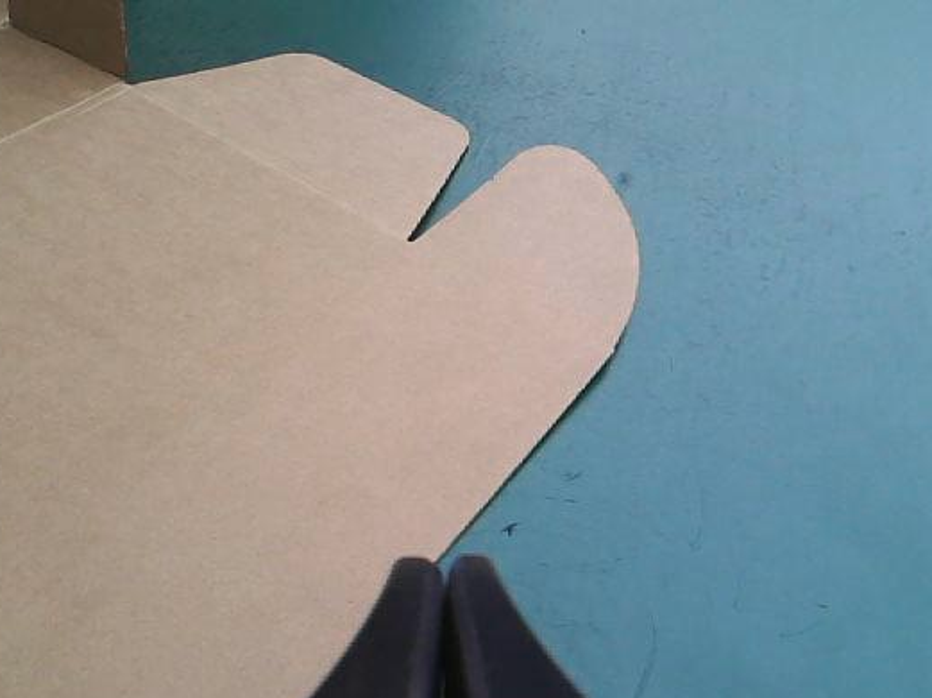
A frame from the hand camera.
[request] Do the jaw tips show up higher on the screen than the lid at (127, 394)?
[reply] No.
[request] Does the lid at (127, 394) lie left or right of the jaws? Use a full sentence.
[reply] Relative to my fingers, the lid at (127, 394) is on my left.
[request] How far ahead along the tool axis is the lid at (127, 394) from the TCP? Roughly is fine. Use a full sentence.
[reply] The axial distance from the jaws to the lid at (127, 394) is 8 in.
